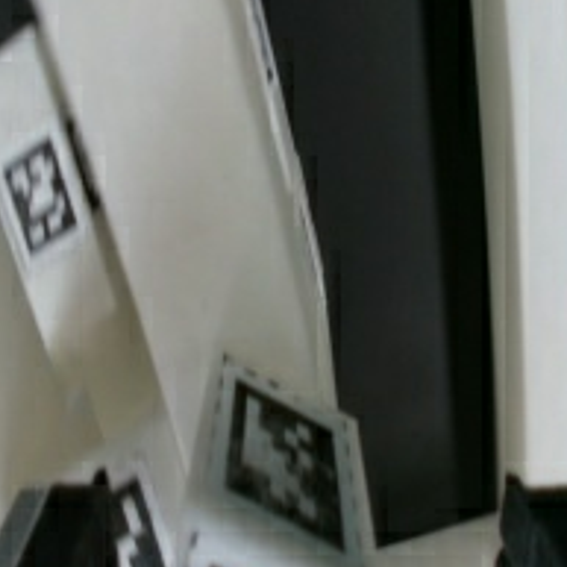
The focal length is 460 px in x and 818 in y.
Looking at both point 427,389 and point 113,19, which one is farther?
point 427,389

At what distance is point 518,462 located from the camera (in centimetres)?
18.2

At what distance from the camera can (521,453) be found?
0.178m

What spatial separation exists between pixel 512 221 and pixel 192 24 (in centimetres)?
12.8

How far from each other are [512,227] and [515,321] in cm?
2.0

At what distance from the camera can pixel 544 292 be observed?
16.3 centimetres

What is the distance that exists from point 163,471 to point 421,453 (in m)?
0.145

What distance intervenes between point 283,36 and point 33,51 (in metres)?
0.088

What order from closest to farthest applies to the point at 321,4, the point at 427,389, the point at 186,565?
the point at 186,565 < the point at 321,4 < the point at 427,389

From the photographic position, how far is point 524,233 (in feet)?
0.523

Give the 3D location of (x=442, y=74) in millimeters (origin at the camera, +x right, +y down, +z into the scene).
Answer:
(61, -45, 179)

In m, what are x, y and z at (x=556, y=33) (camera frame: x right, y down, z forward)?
(0.086, -0.044, 0.147)

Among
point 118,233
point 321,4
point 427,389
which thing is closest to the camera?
point 118,233

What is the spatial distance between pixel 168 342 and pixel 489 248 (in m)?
0.143

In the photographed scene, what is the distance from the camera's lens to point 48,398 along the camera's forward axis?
12.2 centimetres

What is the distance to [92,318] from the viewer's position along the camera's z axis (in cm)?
17.0

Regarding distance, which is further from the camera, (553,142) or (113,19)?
(553,142)

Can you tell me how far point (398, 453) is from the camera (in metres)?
0.212

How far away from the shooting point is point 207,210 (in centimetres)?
8.7

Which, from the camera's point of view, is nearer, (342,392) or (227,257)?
(227,257)

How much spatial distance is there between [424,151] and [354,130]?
0.028 m

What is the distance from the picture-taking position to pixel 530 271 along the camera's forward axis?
6.37 inches

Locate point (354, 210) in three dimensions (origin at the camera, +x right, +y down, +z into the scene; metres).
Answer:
(0.029, -0.017, 0.190)
